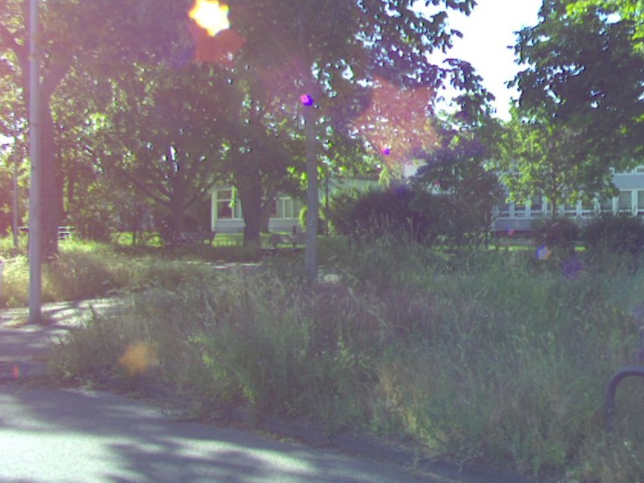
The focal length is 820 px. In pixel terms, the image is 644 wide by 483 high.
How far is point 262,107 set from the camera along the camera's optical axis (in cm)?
2599

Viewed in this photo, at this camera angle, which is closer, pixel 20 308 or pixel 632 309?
pixel 632 309

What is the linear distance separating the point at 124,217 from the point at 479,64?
2450 centimetres

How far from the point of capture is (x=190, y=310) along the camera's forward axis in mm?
9465

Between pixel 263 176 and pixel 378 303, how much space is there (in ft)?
61.4

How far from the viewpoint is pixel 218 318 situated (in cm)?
931

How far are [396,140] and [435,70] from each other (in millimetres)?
45580

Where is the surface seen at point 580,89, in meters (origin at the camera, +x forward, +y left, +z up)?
(14.97, -4.94, 2.82)

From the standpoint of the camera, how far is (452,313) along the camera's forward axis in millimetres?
7790

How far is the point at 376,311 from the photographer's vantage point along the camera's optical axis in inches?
318

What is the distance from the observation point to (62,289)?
15.4 metres

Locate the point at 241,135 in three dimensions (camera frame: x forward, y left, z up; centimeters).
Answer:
(2637, 243, 326)

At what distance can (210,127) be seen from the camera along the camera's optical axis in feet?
85.1

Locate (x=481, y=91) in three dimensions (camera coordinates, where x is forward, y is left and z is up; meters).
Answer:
(10.30, -2.06, 1.88)

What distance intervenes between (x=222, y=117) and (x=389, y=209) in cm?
753

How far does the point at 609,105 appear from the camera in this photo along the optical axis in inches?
672

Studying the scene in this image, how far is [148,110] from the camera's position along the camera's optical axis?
24312 mm

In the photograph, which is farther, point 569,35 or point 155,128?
point 155,128

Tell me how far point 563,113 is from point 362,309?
8.87 meters

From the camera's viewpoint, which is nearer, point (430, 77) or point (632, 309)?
point (632, 309)

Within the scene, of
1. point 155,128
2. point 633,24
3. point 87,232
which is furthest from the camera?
point 87,232

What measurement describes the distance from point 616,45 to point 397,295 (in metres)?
9.21

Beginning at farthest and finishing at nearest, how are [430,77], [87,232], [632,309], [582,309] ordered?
[87,232], [430,77], [582,309], [632,309]
